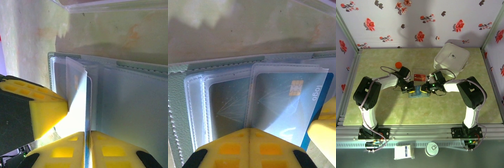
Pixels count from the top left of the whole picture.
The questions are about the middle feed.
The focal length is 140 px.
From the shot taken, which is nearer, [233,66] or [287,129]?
[233,66]

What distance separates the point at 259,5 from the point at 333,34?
0.250 feet

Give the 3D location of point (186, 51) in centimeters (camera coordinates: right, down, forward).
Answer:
(-3.0, -1.5, 6.1)

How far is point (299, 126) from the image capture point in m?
0.115

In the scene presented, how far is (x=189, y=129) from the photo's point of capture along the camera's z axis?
7.2 centimetres

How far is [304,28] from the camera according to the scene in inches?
3.71

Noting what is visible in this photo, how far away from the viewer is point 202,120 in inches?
2.83

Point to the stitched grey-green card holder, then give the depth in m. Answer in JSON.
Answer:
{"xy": [169, 101], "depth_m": 0.062}

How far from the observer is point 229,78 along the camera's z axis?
0.069 meters

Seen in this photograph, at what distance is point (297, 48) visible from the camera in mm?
99

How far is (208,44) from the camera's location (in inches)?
2.57

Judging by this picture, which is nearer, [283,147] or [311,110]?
[283,147]

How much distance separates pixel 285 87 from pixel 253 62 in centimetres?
2.9

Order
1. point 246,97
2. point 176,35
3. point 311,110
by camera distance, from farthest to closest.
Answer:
1. point 311,110
2. point 246,97
3. point 176,35

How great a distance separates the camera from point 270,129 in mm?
103

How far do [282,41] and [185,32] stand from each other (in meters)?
0.057

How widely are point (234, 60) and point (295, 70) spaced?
39 mm

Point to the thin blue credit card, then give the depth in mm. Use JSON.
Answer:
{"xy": [321, 101], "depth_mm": 108}

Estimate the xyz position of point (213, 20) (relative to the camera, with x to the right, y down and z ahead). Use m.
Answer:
(-0.018, -0.029, 0.062)
